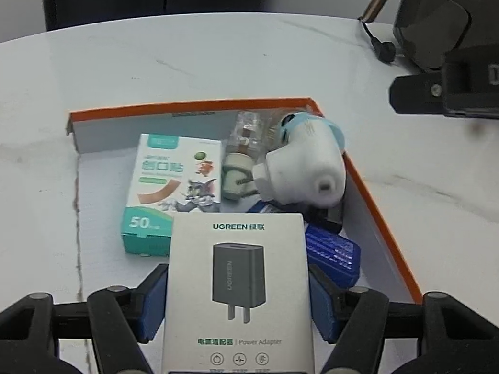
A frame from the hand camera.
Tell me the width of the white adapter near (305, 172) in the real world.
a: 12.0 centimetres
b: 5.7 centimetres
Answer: b
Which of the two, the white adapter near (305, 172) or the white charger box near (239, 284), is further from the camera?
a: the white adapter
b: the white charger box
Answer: a
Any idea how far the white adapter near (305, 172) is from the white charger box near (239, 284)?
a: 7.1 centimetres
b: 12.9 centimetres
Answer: b
